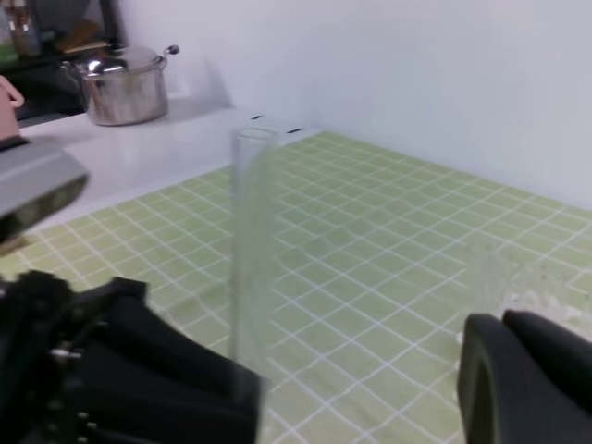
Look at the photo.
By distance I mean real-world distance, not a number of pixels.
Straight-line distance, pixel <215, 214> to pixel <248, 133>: 34.1cm.
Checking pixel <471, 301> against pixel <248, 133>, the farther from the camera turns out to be pixel <248, 133>.
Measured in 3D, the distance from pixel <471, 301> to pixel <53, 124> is 112.0cm.
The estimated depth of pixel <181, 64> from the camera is 154.7cm.
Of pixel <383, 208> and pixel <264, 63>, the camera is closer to pixel <383, 208>.
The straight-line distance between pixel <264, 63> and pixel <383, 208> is 58.4cm.
